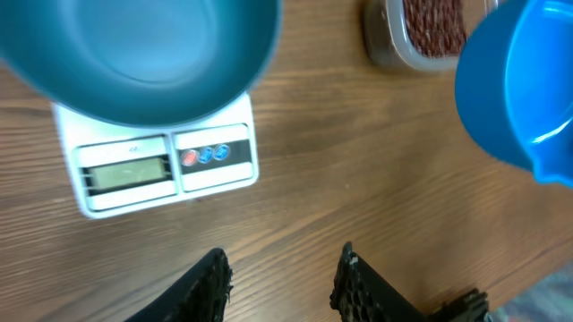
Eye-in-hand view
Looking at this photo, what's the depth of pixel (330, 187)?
13.6 inches
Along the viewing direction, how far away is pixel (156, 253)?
10.6 inches
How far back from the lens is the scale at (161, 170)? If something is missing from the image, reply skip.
9.9 inches
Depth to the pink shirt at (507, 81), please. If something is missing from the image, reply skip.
skip
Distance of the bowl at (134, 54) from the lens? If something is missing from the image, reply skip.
8.7 inches
